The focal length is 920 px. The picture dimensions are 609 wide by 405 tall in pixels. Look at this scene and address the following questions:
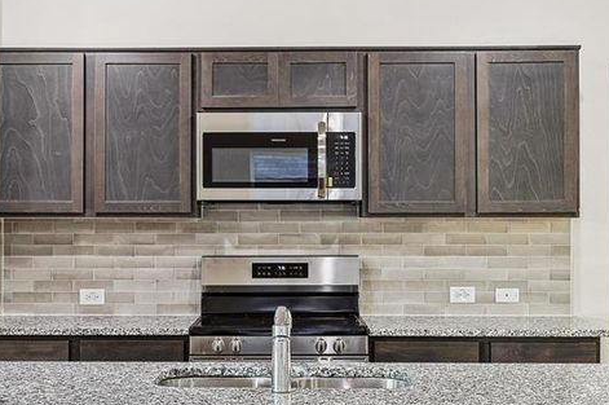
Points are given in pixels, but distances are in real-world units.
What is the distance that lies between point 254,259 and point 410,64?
1.18 metres

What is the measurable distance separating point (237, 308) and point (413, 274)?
87 cm

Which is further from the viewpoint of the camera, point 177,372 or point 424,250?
point 424,250

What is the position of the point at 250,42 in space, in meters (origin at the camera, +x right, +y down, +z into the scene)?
(-0.27, -0.78, 4.49)

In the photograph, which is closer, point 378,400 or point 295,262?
point 378,400

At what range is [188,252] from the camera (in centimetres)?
452

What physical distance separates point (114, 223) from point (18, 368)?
183 cm

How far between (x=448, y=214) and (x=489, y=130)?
0.42 meters

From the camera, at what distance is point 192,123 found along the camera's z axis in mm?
4172

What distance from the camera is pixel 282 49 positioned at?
4.18 m

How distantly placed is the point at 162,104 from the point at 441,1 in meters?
1.46

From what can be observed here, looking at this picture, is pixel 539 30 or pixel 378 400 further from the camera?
pixel 539 30

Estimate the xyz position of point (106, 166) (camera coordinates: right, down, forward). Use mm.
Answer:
(-899, -164, 4151)

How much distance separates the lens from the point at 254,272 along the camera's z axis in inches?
174

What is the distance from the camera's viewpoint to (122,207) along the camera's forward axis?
4157 millimetres

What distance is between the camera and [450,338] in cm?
396

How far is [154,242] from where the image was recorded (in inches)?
178

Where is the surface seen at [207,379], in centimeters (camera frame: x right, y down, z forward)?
(-27, 49, 256)

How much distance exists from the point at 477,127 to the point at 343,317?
1078 mm

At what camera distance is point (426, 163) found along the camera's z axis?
164 inches

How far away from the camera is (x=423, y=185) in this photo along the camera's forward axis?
4178 millimetres
